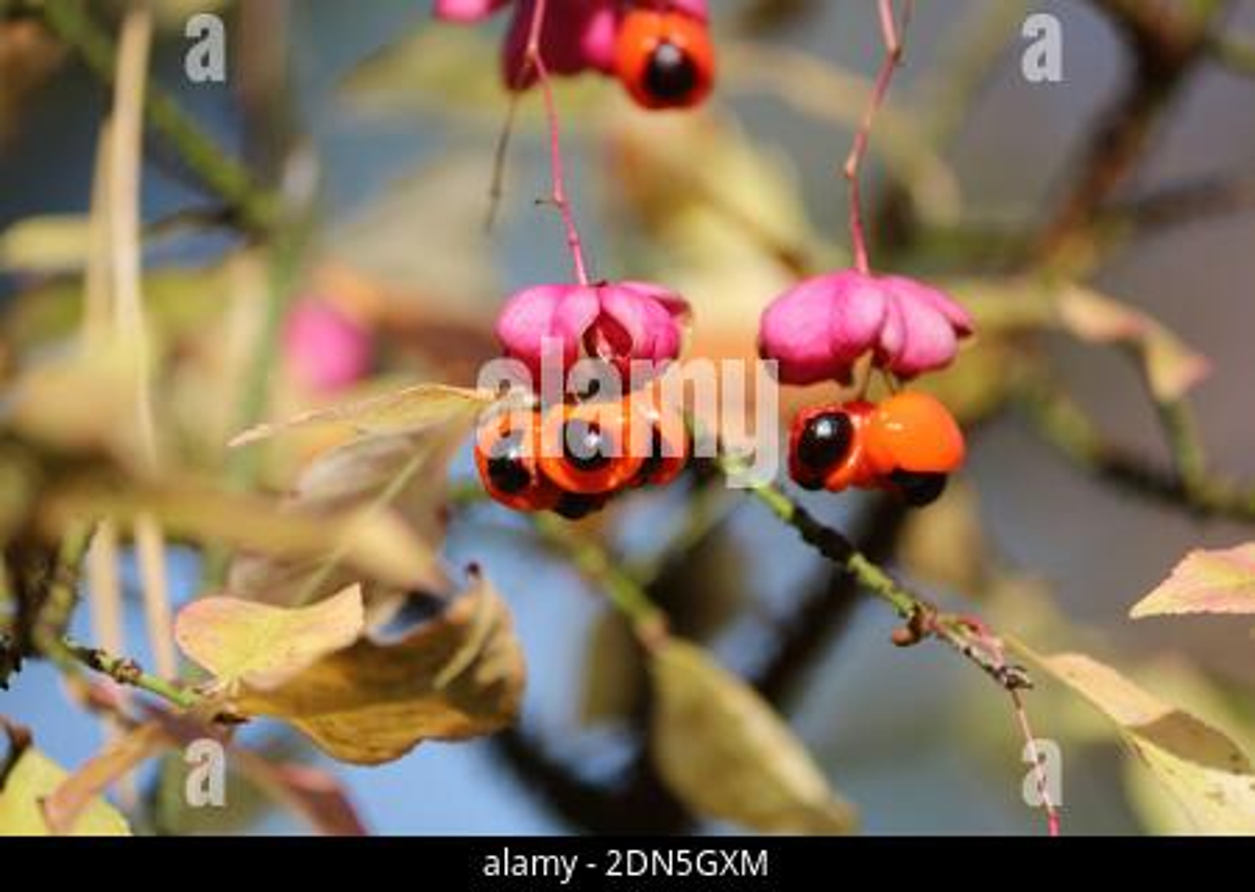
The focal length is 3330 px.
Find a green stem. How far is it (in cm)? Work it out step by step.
Pixel: (885, 583)
Edges: (718, 461), (1027, 687)
Size in pixels = sqrt((1027 - 718)^2 + (687 - 461)^2) = 383 px
Real size: about 2.3 cm
Distance = focal length * real size / size in pixels = 3330 * 2.3 / 383 = 20.0 cm
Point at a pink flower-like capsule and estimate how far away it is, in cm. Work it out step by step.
Pixel: (860, 327)
Edges: (759, 333), (971, 321)
Size in pixels = sqrt((971 - 759)^2 + (333 - 321)^2) = 212 px
Real size: about 1.3 cm
Distance = focal length * real size / size in pixels = 3330 * 1.3 / 212 = 20.4 cm
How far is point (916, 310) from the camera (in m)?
0.21
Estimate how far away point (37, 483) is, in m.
0.15
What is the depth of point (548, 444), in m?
0.20
